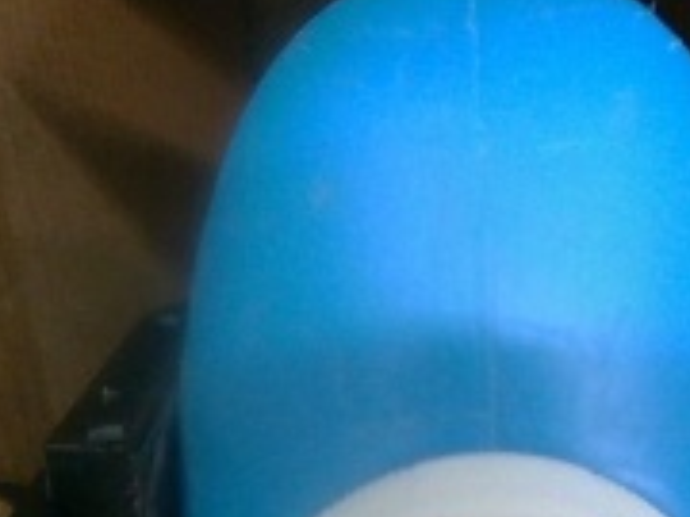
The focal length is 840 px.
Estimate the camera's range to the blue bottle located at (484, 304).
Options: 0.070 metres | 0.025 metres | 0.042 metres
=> 0.070 metres
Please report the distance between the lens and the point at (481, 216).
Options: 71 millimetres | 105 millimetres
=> 71 millimetres
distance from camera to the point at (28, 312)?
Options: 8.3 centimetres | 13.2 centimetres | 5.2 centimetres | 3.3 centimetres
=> 8.3 centimetres
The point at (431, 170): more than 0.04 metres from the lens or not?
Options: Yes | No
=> Yes
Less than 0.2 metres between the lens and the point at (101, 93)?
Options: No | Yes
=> Yes
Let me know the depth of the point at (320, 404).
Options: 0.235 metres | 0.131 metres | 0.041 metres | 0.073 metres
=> 0.073 metres
